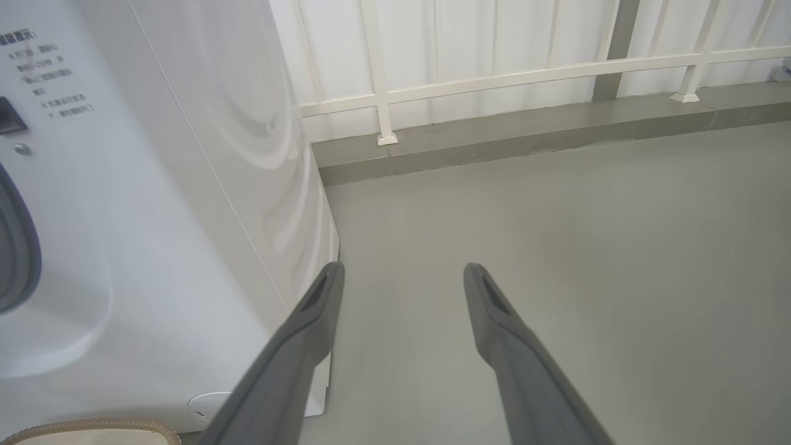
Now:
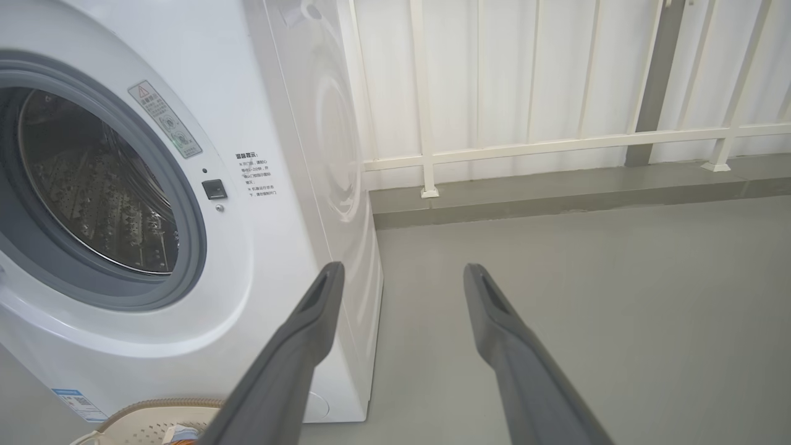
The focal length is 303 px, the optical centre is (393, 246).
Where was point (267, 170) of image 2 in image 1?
[63, 65]
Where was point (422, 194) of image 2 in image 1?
[379, 141]
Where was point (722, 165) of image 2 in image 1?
[691, 95]
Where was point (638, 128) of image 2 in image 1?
[609, 56]
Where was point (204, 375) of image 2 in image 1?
[97, 391]
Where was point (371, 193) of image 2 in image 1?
[316, 143]
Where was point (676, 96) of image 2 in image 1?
[649, 19]
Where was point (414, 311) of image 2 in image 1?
[377, 276]
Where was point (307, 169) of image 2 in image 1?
[161, 70]
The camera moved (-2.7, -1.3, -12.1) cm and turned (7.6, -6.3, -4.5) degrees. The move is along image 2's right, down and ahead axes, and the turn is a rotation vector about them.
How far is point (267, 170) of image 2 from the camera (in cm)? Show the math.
Same point in image 1: (63, 65)
Lens distortion: too large to triangulate
Depth by eye ≈ 30.9 cm
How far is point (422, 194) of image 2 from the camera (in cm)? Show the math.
Same point in image 1: (379, 141)
Lens distortion: small
Corrected for the turn = (379, 141) rotated by (-7.6, 6.3, 4.5) degrees = (419, 185)
Shift in y = 185 − 194 = -9 px, too small to triangulate
Depth by eye ≈ 126.1 cm
